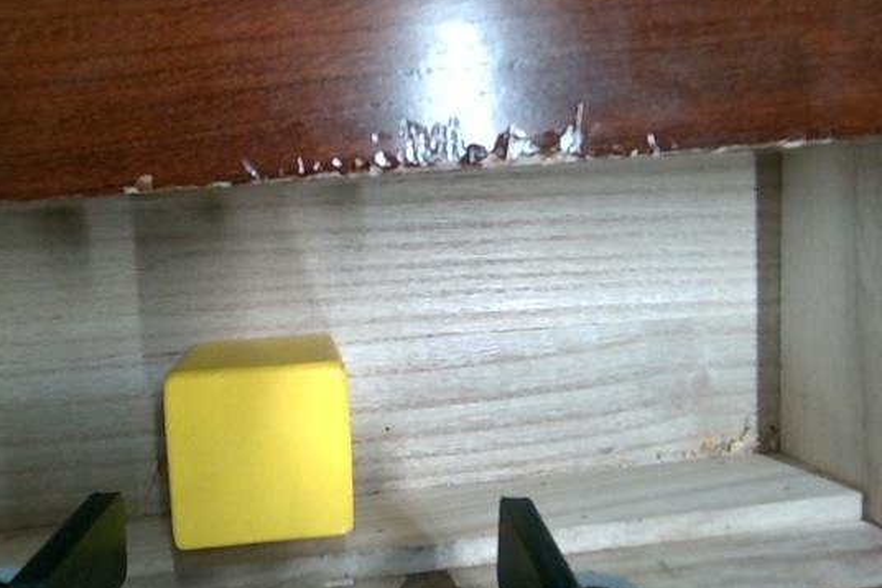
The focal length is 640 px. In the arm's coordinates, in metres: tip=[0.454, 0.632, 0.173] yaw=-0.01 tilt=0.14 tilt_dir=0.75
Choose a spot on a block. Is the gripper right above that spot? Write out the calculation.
Block: at (262, 440)
Going straight down, the gripper lands at: (316, 500)
Gap right in the picture ≈ -0.014 m
Gap up in the picture ≈ 0.017 m
Picture right, in the arm's axes = (cos(yaw), sin(yaw)) = (cos(-0.01), sin(-0.01)) = (1.000, -0.010)
Picture up, in the arm's axes = (-sin(yaw), cos(yaw)) = (0.010, 1.000)
Move = gap right × picture right + gap up × picture up = -0.014 × (1.000, -0.010) + 0.017 × (0.010, 1.000) = (-0.014, 0.017) m
Target = tip + move = (0.454, 0.632) + (-0.014, 0.017) = (0.440, 0.649) m
Distance to move = √((-0.014)² + 0.017²) = 0.022 m
Lined up (within 0.02 m)? 0.022 ≥ 0.02, so no
